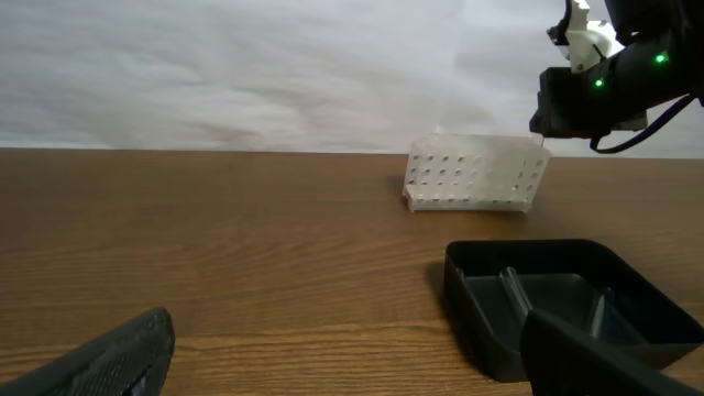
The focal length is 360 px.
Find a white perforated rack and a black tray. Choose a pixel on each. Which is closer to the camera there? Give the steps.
White perforated rack: at (473, 172), depth ~ 48.2 cm
Black tray: at (568, 268), depth ~ 39.0 cm
Comparison: 39.0 < 48.2
Closer to the camera: black tray
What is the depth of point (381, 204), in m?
0.501
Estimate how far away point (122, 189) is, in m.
0.478
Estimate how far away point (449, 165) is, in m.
0.472
